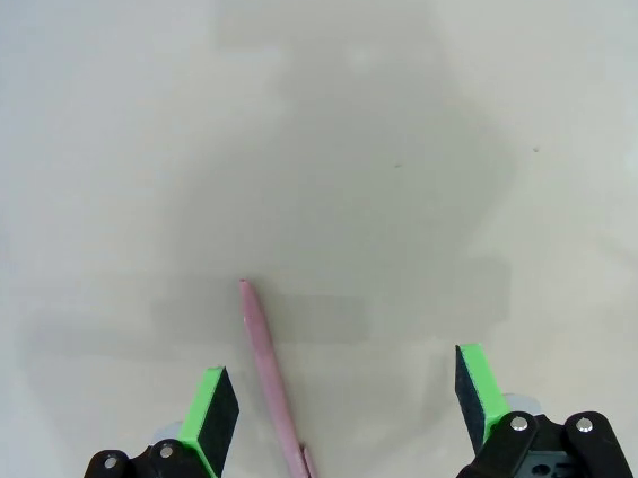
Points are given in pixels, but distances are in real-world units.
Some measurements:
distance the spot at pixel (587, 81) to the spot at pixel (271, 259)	14.9cm
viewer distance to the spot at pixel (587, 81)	13.3cm
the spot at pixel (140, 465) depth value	8.9cm
